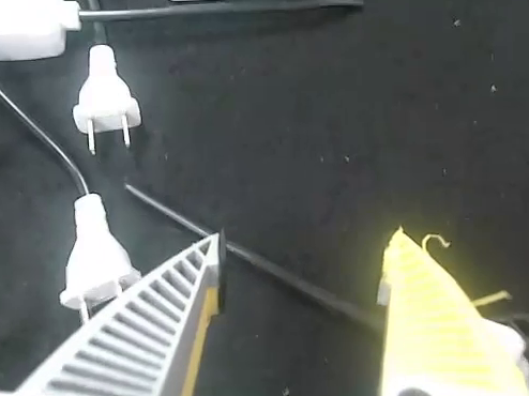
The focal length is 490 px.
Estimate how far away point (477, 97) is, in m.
0.223
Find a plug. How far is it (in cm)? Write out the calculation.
Location: (107, 106)
Edge pixels: (73, 114), (128, 88)
Size in the image = √((128 - 73)² + (114 - 88)²) = 61 px
True size ≈ 2.3 cm
Depth = focal length × true size / size in the image = 490 × 2.3 / 61 = 18.5 cm
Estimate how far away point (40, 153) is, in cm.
18.7
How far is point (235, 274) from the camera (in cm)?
17.6
